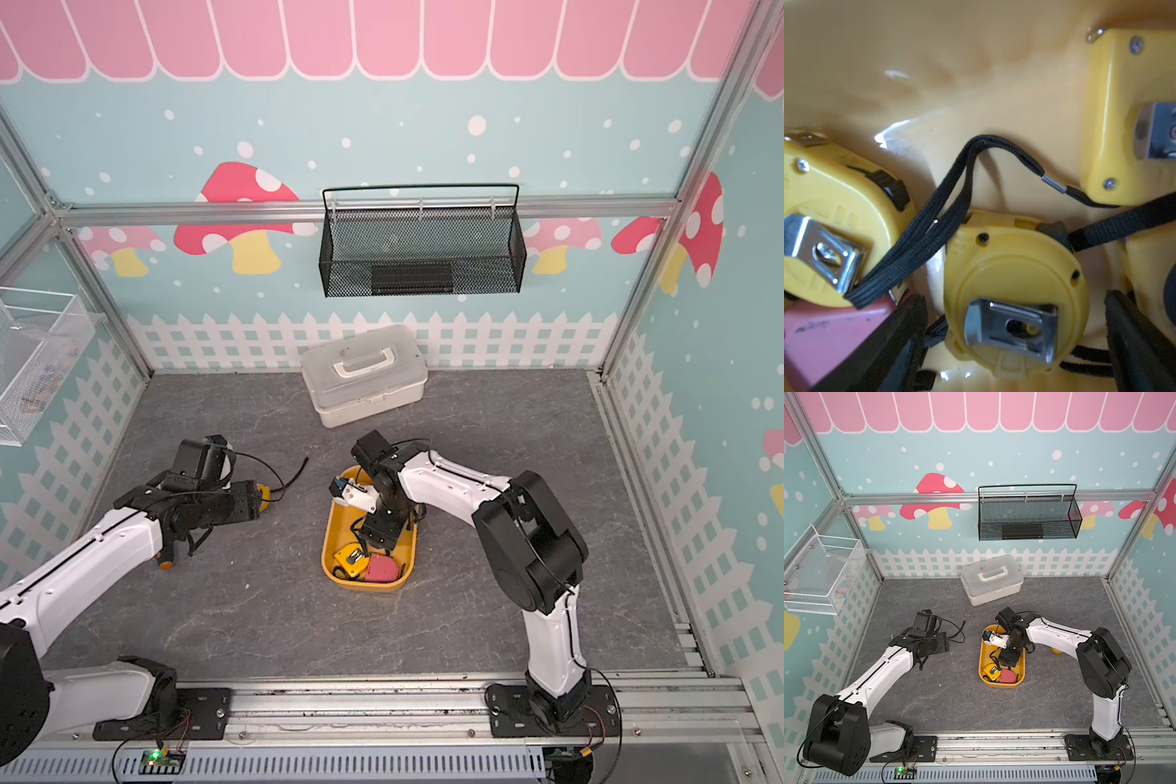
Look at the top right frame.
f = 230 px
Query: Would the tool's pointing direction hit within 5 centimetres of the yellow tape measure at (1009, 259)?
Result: yep
